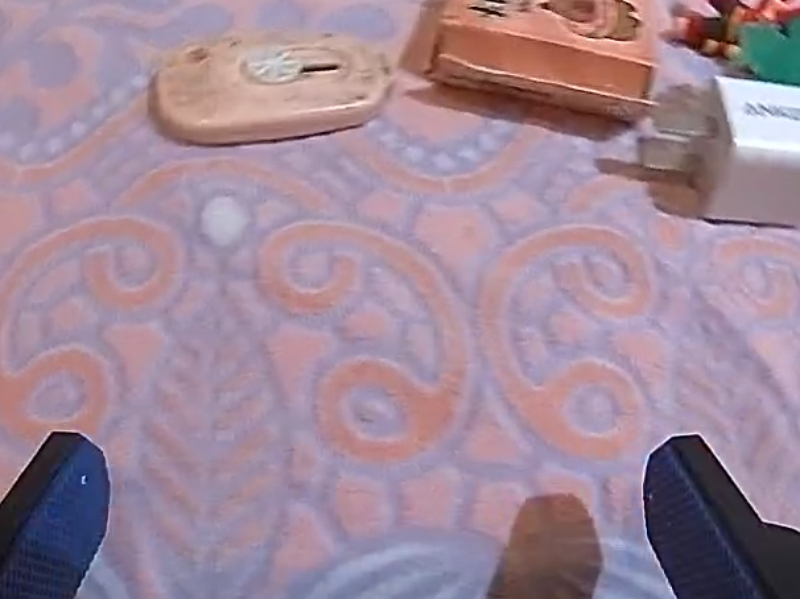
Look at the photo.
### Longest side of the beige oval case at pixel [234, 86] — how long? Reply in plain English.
The longest side of the beige oval case at pixel [234, 86] is approximately 2.2 inches.

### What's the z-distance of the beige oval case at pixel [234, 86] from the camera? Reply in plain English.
From the viewpoint of this photo, the beige oval case at pixel [234, 86] is 7.4 inches away.

